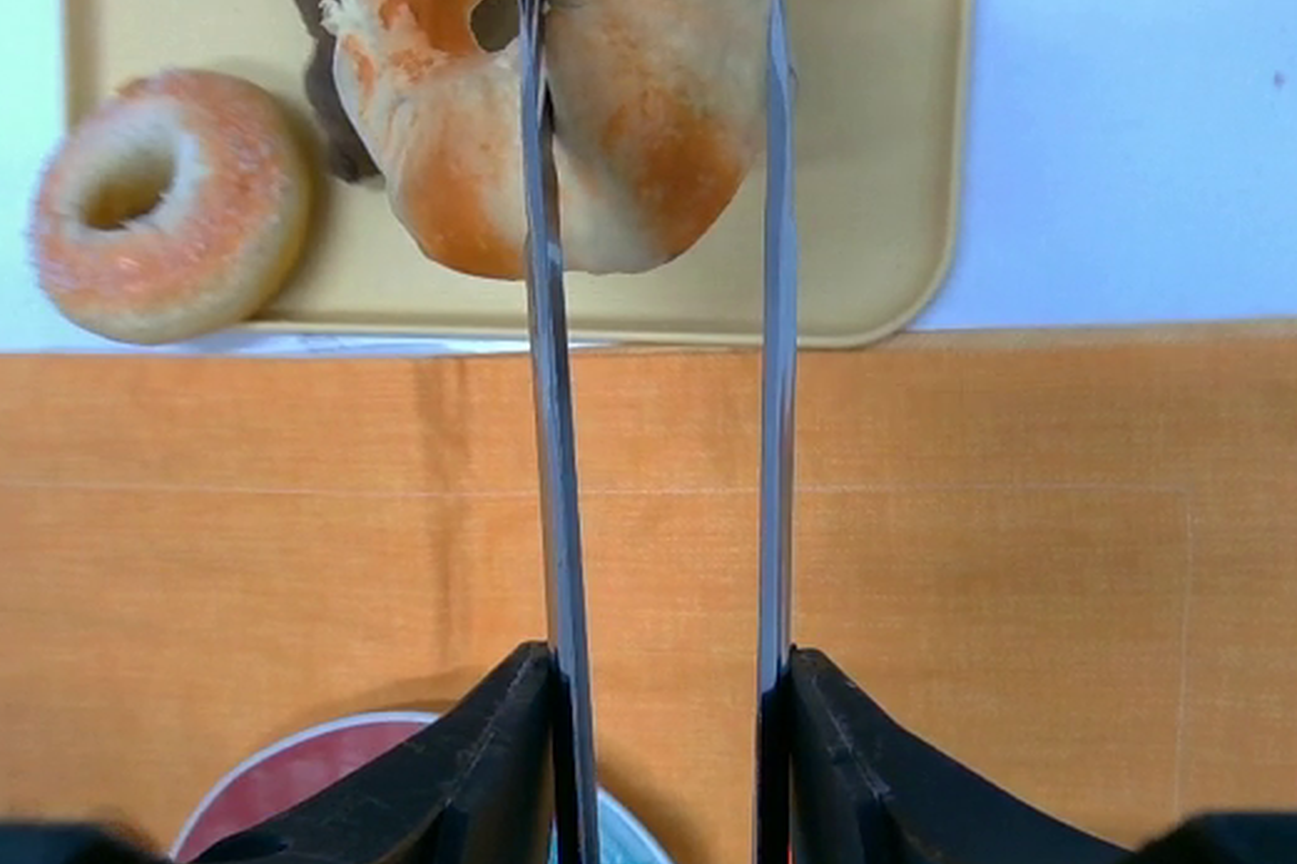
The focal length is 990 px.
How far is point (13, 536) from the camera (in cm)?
37.6
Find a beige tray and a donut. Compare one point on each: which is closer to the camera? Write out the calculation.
Beige tray: at (155, 3), depth: about 34.3 cm
Donut: at (175, 195), depth: about 31.0 cm
Compare the depths: 31.0 < 34.3
Closer to the camera: donut
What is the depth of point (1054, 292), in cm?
30.1
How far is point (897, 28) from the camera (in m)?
0.300
